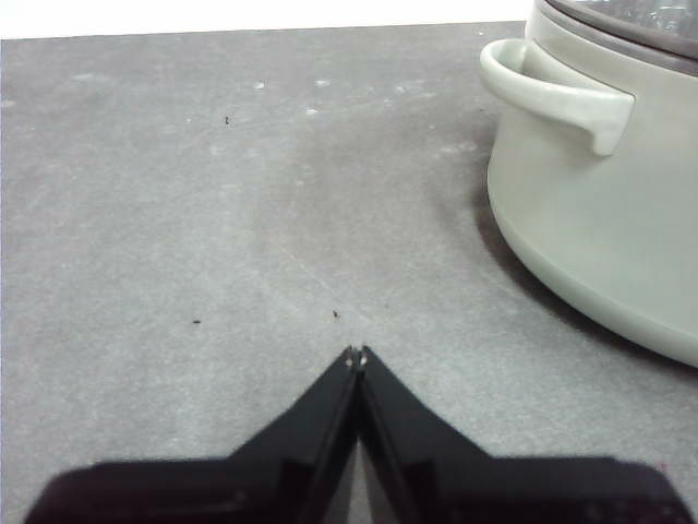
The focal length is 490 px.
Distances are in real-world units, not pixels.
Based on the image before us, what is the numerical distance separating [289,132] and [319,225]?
14.0 centimetres

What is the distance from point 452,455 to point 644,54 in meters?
0.17

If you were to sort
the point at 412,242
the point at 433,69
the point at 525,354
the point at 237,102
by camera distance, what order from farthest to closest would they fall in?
the point at 433,69, the point at 237,102, the point at 412,242, the point at 525,354

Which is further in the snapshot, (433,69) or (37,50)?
(37,50)

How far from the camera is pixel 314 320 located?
261mm

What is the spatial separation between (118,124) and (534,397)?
1.318 feet

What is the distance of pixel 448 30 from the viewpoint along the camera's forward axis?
0.66 meters

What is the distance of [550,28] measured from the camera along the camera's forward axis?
218 mm

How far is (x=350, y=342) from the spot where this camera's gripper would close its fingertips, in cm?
11.8

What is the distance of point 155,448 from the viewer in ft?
0.67

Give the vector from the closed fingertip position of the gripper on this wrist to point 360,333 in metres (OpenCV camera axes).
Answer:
(0.002, 0.010, 0.122)

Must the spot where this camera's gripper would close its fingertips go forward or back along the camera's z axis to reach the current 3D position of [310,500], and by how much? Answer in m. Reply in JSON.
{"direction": "back", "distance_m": 0.061}

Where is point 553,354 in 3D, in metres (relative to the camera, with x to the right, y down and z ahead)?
(0.097, 0.045, 0.245)

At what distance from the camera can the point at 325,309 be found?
0.875ft

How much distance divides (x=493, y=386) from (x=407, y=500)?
171 millimetres

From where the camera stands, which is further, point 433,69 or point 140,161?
point 433,69

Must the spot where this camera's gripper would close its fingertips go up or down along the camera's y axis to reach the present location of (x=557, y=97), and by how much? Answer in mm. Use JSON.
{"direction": "up", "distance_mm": 88}

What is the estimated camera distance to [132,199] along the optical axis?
347mm

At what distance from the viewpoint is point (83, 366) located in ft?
0.78

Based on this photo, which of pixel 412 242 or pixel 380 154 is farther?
pixel 380 154

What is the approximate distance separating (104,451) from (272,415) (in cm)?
6.9

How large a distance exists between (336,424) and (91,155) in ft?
1.26

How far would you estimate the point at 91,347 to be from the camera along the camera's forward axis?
0.25 m

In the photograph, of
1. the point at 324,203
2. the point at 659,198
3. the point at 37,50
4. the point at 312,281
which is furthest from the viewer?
the point at 37,50

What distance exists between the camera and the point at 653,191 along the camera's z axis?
0.19m

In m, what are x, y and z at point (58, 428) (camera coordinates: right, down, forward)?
(-0.127, 0.071, 0.212)

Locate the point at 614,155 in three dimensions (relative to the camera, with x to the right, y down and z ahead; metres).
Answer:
(0.102, -0.042, 0.197)
